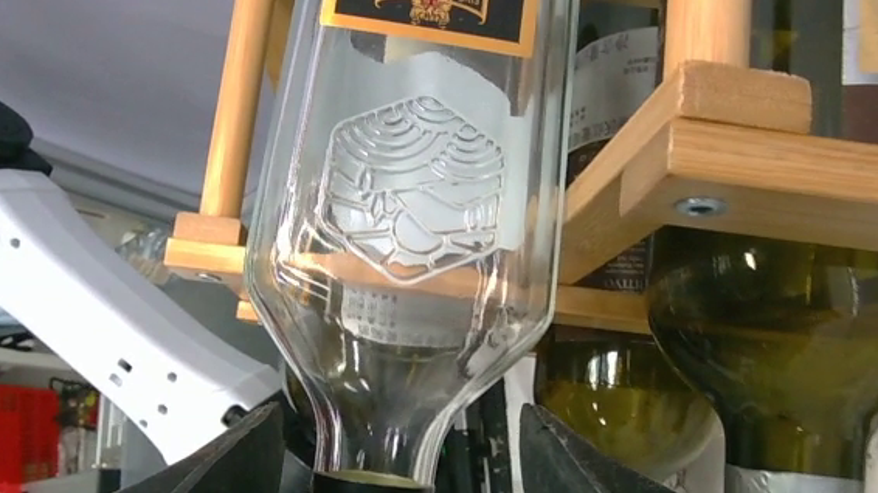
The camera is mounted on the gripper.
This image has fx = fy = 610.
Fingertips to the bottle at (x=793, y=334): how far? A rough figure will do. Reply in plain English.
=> The distance from the fingertips to the bottle at (x=793, y=334) is 9 centimetres.
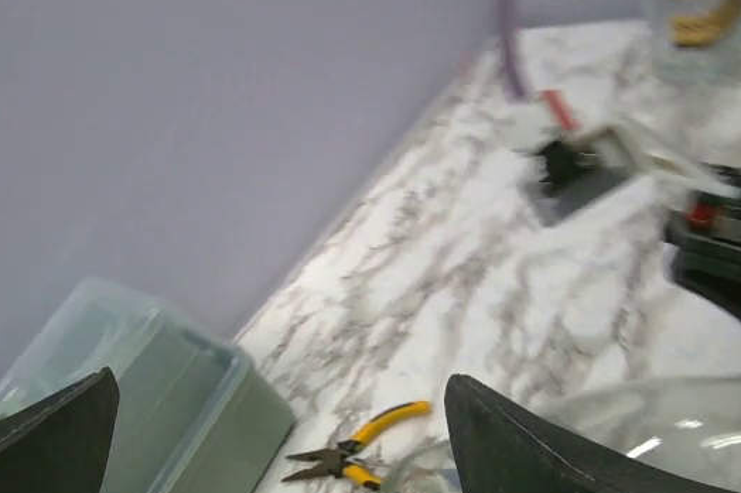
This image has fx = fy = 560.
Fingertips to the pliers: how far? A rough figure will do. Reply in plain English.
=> The distance from the fingertips to the pliers is 39 centimetres.
